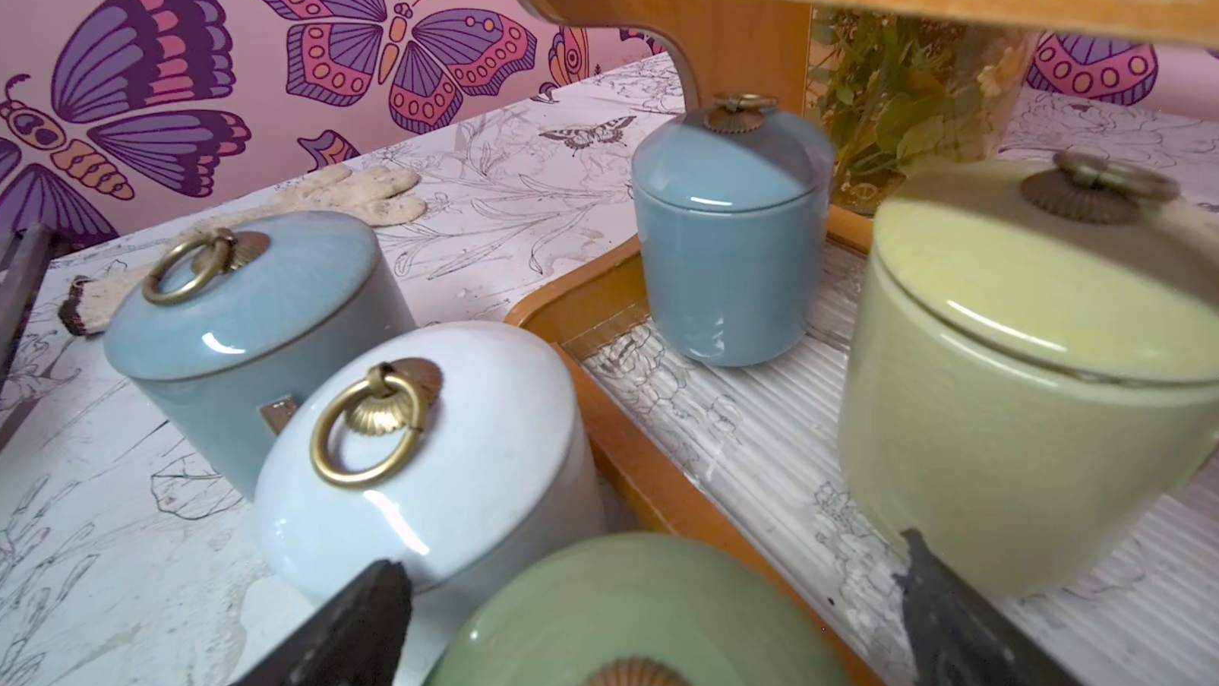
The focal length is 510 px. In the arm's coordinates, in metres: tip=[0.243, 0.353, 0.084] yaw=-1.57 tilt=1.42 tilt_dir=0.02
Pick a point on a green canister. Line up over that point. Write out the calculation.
Green canister: pixel (645, 640)
Where the gripper would land: (653, 590)
Gap right in the picture ≈ -0.001 m
Gap up in the picture ≈ -0.011 m
Picture right, in the arm's axes = (cos(yaw), sin(yaw)) = (cos(-1.57), sin(-1.57)) = (0.001, -1.000)
Picture up, in the arm's axes = (-sin(yaw), cos(yaw)) = (1.000, 0.001)
Move = gap right × picture right + gap up × picture up = -0.001 × (0.001, -1.000) + (-0.011) × (1.000, 0.001) = (-0.011, 0.001) m
New position = tip + move = (0.243, 0.353) + (-0.011, 0.001) = (0.232, 0.354) m
Distance to move = √((-0.011)² + 0.001²) = 0.011 m
Lined up to begin with (within 0.02 m)? 0.011 < 0.02, so yes
